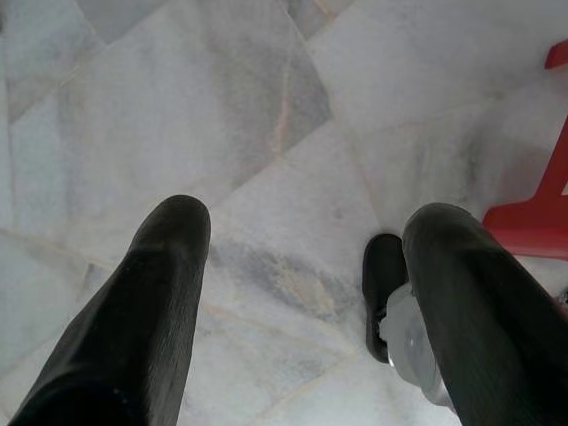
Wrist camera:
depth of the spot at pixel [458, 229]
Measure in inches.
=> Around 3.3 inches
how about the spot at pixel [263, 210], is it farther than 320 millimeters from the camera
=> Yep
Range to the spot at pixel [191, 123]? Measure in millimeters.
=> Around 659 millimeters
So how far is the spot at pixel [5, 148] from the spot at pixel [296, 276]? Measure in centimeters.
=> Around 55.1 centimeters
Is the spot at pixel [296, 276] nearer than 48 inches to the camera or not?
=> Yep
